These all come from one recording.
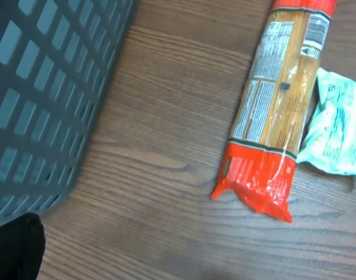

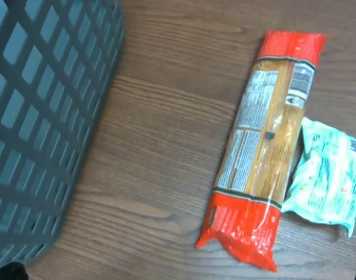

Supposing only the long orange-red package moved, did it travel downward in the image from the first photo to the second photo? yes
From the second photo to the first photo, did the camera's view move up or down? down
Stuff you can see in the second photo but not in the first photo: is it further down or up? up
